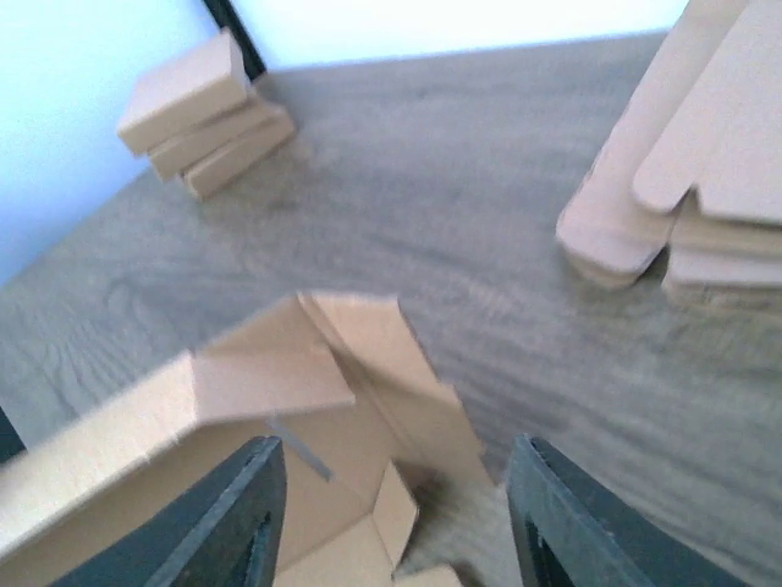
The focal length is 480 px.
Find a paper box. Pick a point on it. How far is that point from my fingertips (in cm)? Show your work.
Where the fingertips would meet: pixel (396, 465), depth ≈ 9.5 cm
Paper box: pixel (330, 373), depth ≈ 13.8 cm
Forward = object depth - fingertip depth = 13.8 - 9.5 = 4.3 cm
Right of the fingertips ≈ -1.8 cm
Down from the fingertips ≈ -1.1 cm
Straight-line distance = √(forward² + right² + down²) = √(4.3² + (-1.8)² + (-1.1)²) = 4.8 cm
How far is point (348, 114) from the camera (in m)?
0.54
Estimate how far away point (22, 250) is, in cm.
63.0
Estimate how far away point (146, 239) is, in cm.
51.3
